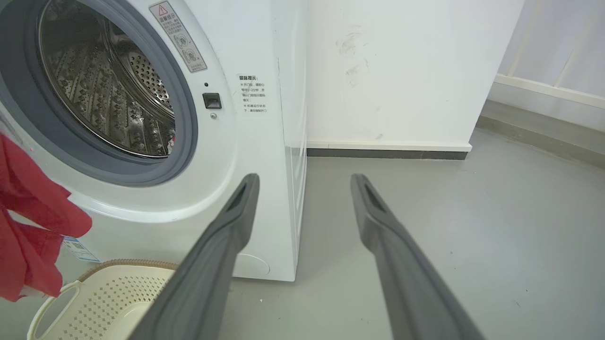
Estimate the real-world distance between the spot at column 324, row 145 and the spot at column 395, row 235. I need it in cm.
I'd say 94.5 centimetres.
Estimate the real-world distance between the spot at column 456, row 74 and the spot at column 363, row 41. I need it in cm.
I'd say 34.8 centimetres.
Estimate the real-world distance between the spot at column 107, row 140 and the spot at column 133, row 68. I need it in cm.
I'd say 34.7 centimetres.
